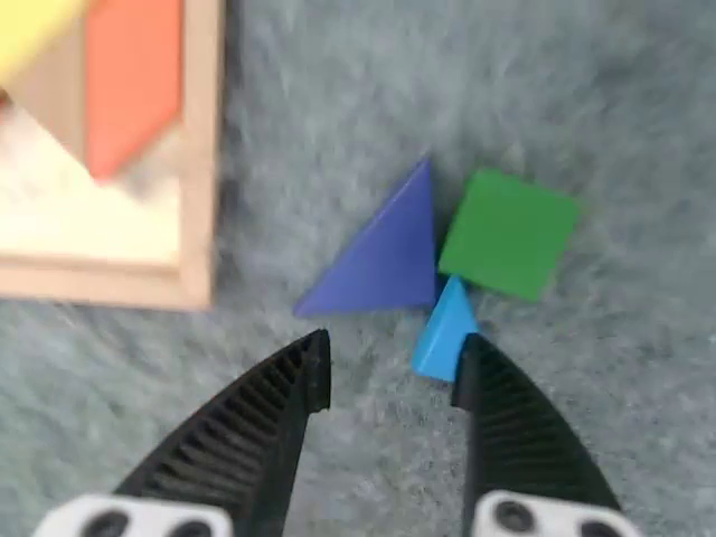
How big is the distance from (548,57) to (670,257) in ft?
0.26

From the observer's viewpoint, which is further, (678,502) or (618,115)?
(678,502)

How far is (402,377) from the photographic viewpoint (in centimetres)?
18.2

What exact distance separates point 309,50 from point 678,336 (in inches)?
6.33

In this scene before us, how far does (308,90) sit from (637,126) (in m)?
0.11

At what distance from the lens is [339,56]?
6.14 inches

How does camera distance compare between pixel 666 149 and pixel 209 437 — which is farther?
pixel 666 149

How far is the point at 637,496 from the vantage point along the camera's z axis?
0.20m

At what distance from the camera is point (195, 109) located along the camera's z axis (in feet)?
0.49

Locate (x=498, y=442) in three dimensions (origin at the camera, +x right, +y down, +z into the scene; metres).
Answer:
(0.026, 0.032, 0.091)

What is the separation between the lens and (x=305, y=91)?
6.22 inches

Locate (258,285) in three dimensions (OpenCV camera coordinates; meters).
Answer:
(-0.032, 0.008, 0.173)

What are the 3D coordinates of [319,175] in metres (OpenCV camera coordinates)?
(-0.011, -0.028, 0.165)

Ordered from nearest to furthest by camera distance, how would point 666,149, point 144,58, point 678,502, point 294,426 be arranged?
1. point 294,426
2. point 144,58
3. point 666,149
4. point 678,502

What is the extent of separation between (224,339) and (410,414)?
72 mm

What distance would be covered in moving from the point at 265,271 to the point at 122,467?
9.1 cm

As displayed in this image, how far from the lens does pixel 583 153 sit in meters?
0.17

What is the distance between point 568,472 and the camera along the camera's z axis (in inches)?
3.32

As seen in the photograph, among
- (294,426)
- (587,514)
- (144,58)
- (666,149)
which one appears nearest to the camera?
(587,514)

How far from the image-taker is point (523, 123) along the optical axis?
0.534 feet

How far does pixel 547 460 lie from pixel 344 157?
0.355 ft

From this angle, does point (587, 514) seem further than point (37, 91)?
No

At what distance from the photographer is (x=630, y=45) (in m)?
0.16
